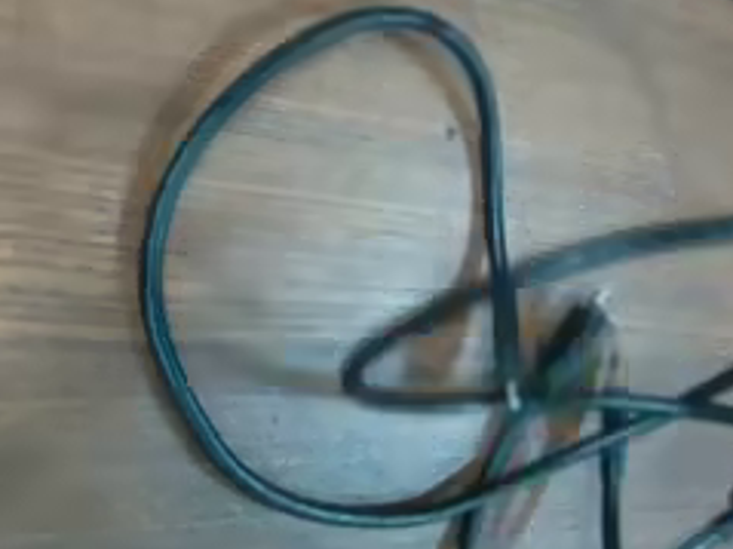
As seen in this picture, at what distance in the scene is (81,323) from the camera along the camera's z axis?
226mm

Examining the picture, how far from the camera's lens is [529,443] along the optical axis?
323mm

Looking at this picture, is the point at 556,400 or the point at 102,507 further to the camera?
the point at 556,400

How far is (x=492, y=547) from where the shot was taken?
1.034ft

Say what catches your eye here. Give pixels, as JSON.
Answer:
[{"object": "cables", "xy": [486, 311]}]

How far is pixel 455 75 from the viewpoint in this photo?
292mm

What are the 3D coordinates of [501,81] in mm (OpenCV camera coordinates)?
(40, -59, 303)

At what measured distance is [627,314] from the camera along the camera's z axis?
0.35 meters

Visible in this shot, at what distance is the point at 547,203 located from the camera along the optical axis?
32.0 cm

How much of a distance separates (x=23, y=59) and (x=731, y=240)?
0.27 metres

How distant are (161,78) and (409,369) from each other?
0.364 ft

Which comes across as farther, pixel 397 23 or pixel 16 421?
pixel 397 23

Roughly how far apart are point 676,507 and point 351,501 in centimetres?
14.9

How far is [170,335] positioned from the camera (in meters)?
0.24

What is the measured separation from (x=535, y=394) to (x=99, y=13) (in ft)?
0.59

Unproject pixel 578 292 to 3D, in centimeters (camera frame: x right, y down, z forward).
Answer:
(6.8, 0.5, 33.1)

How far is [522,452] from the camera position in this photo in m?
0.32

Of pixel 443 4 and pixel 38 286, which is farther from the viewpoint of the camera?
pixel 443 4
